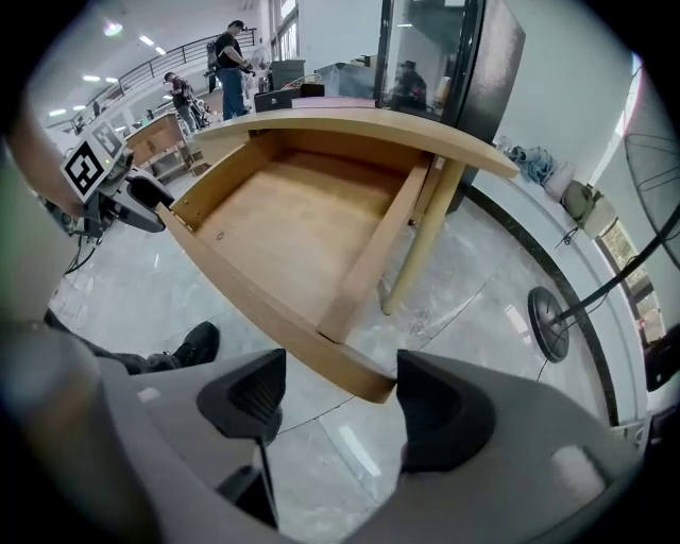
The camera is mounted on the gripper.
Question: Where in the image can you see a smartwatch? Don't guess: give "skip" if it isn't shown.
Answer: skip

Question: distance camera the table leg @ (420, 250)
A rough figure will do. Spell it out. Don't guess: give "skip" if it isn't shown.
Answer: Twelve inches

